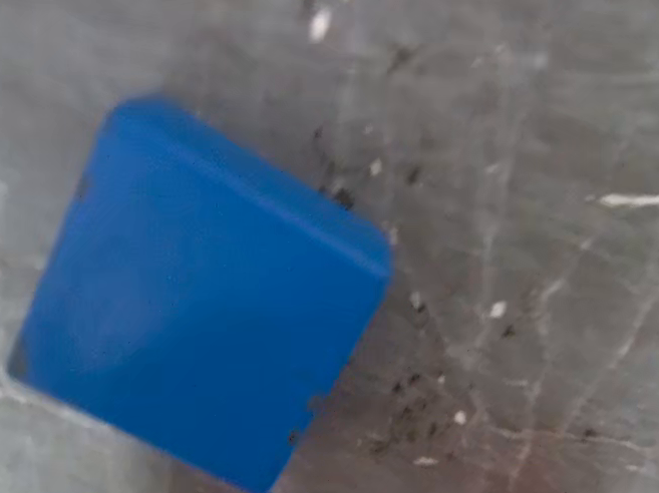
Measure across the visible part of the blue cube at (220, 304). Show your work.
Actual size ≈ 3.0 cm
Endpoints: (62, 225), (343, 366)
Apparent size = √((343 - 62)² + (366 - 225)²) = 314 px
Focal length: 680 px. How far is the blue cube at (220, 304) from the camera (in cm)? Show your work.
Depth = focal length · actual size / apparent size = 680 · 3.0 / 314 = 6.5 cm
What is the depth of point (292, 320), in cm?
6.8
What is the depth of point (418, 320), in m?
0.085
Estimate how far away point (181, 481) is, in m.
0.091
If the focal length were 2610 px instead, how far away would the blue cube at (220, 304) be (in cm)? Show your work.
Depth = focal length · actual size / apparent size = 2610 · 3.0 / 314 = 24.9 cm
